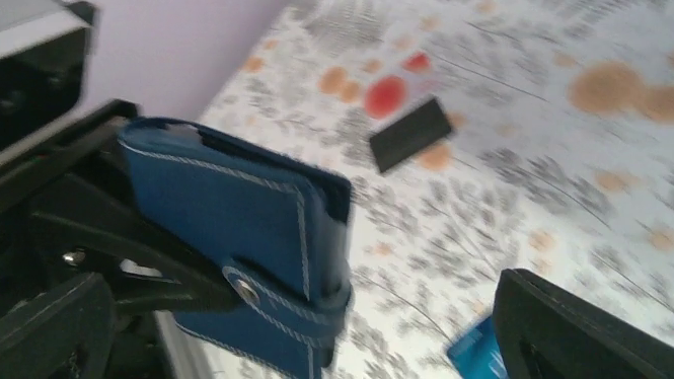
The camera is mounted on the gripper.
<question>Does the right half of the photo contain less or more of the teal credit card located at (x=474, y=356) than the left half? Format: JSON</question>
<answer>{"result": "more"}</answer>
<question>If a wipe transition reveals the image starting from the left edge, is the gripper revealed before or after the teal credit card located at (x=474, y=356)? Format: JSON</question>
<answer>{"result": "before"}</answer>
